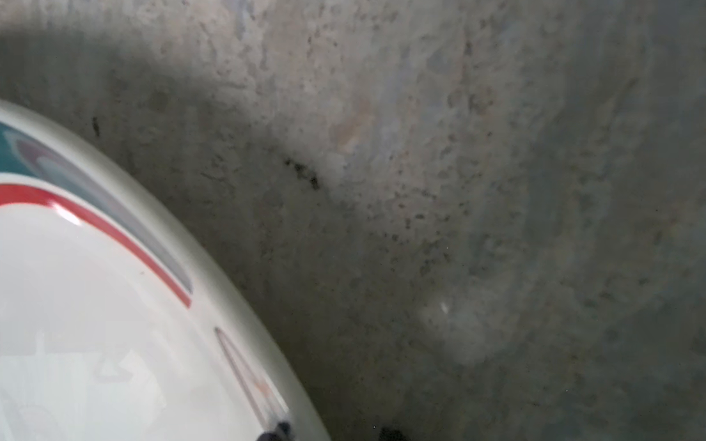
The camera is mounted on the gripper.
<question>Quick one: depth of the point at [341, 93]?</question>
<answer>3.1 inches.</answer>
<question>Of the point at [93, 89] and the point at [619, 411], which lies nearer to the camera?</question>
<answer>The point at [619, 411].</answer>
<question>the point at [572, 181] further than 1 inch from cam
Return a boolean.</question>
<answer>True</answer>
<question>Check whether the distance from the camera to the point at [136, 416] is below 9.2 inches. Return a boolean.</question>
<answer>True</answer>
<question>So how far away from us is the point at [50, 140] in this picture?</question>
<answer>3.1 inches.</answer>
